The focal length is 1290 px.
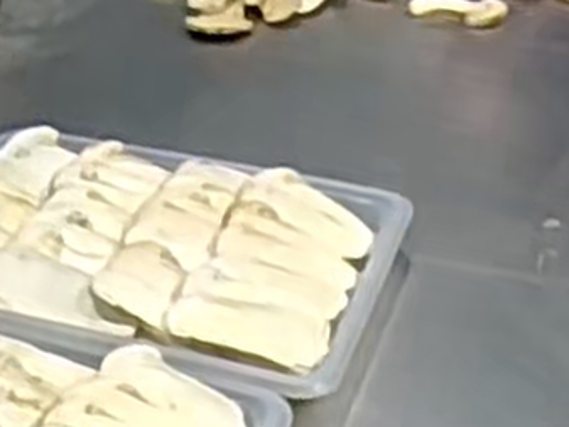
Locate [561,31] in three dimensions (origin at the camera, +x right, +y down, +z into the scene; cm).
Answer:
(16.3, -10.8, 79.6)

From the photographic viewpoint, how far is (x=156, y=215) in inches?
22.28

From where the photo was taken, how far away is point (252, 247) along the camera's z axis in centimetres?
55.7

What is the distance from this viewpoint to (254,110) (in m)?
0.72

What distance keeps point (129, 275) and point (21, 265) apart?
0.157 ft

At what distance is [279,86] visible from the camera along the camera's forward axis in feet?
2.46

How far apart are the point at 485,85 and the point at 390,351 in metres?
0.25

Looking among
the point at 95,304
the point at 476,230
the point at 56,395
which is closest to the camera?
the point at 56,395

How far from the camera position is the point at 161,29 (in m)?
0.79

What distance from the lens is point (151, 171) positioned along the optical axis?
60.7 centimetres

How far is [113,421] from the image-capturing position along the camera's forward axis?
1.514ft

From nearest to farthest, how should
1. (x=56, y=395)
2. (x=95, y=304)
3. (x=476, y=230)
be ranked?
1. (x=56, y=395)
2. (x=95, y=304)
3. (x=476, y=230)

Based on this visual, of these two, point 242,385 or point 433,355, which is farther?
point 433,355

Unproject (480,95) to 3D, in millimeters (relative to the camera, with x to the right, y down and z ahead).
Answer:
(107, -65, 734)

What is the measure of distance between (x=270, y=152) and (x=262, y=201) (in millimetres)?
96

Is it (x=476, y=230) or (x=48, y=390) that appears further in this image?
(x=476, y=230)

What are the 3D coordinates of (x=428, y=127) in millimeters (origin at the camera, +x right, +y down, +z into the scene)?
(76, -46, 703)

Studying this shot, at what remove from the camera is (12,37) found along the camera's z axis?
30.67 inches

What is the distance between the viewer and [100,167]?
60.7cm

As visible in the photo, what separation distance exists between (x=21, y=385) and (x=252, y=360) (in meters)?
0.09

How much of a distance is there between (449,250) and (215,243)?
112 mm

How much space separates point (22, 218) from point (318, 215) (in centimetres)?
13.2
